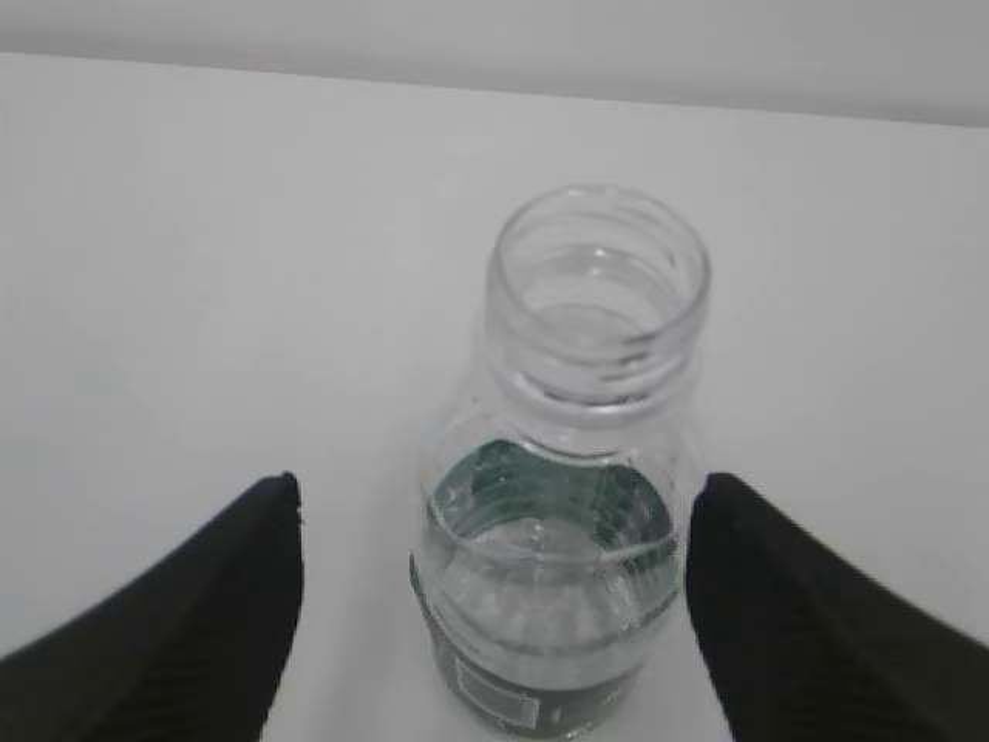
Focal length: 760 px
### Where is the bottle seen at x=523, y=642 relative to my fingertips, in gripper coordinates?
7 millimeters to the right, 48 millimeters down and 18 millimeters forward.

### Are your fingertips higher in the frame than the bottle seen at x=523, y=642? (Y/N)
Y.

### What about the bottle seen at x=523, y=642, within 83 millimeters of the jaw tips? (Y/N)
Y.

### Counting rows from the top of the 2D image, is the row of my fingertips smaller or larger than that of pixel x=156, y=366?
Larger.

